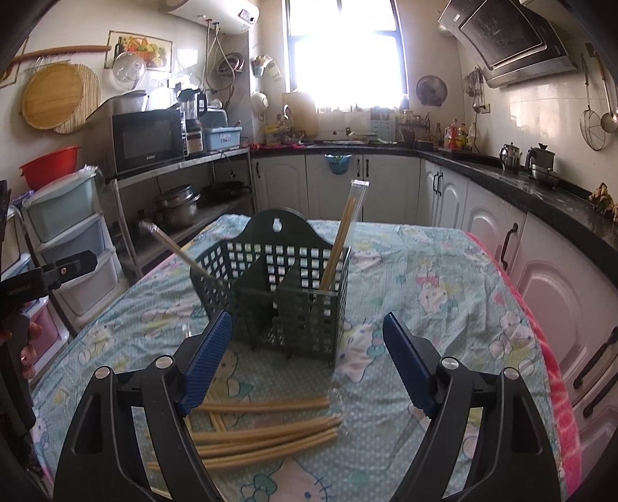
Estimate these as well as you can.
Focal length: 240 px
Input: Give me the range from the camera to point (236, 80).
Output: 1593 mm
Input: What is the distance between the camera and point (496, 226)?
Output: 509 mm
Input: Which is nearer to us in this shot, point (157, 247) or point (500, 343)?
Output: point (500, 343)
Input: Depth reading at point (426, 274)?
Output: 401 mm
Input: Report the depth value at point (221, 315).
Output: 105 mm
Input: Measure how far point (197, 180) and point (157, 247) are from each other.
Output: 886 mm
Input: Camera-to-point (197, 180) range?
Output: 1635 mm
